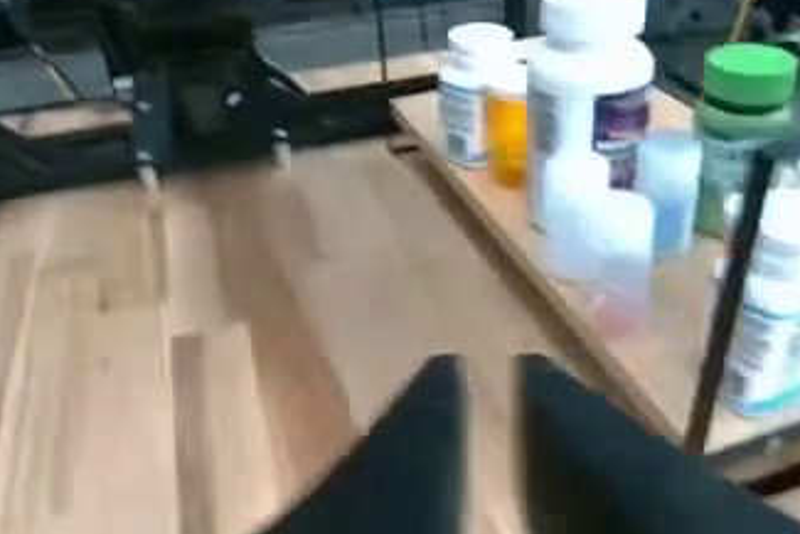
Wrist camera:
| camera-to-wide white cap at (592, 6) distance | 38.0 centimetres. |
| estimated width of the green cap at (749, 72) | 4.3 centimetres. |
